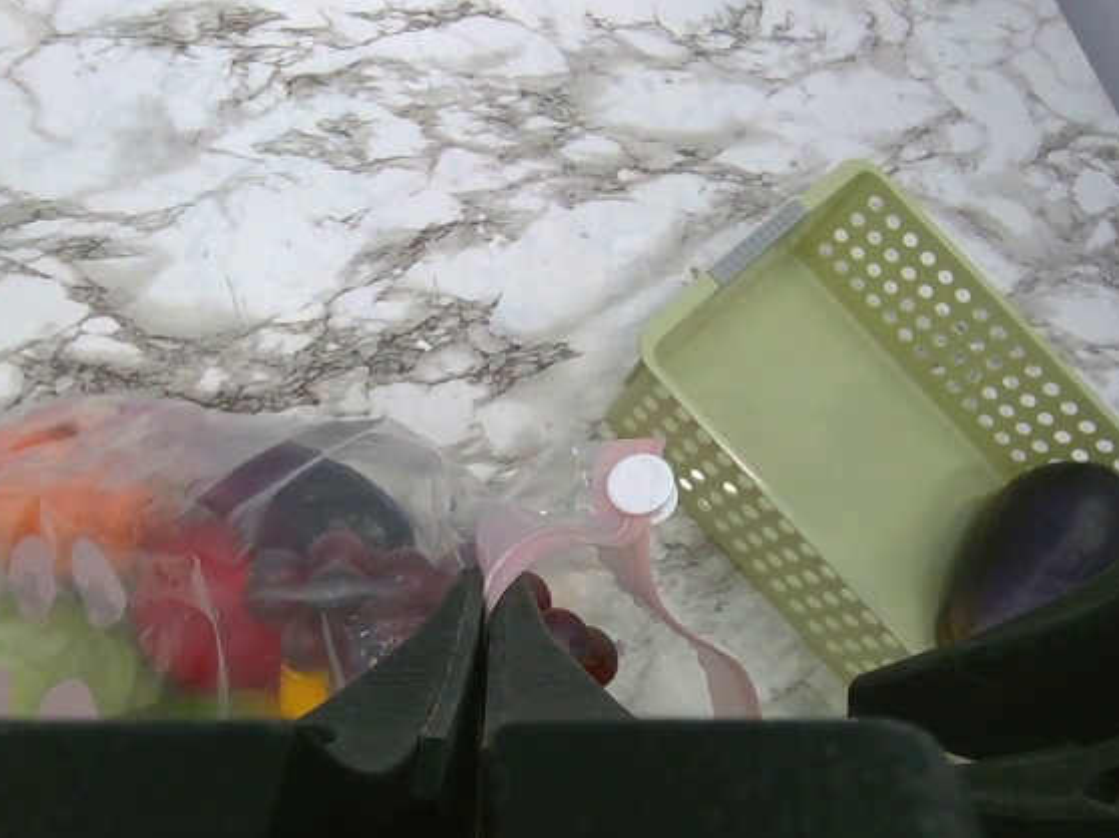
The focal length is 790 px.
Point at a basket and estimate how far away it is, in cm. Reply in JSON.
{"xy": [839, 387], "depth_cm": 50.2}
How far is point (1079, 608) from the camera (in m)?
0.192
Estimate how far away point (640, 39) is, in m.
0.550
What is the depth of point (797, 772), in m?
0.032
